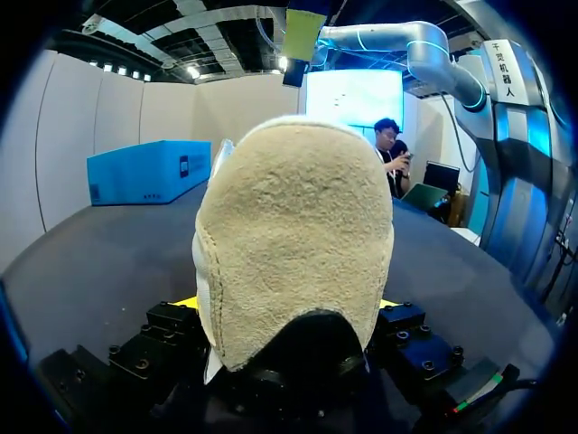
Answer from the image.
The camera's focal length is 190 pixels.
**Determine the additional camera distance of the surface at <286, 107> over the surface at <161, 263>.
A: 48.6 in
B: 31.8 in
C: 74.4 in**
C: 74.4 in

**Determine the additional camera distance of the surface at <241, 86> over the surface at <328, 111>.
A: 11.0 in
B: 7.8 in**
A: 11.0 in

**Determine the additional camera distance of the surface at <418, 227> over the surface at <164, 259>.
A: 7.9 in
B: 11.2 in
C: 5.6 in**
C: 5.6 in

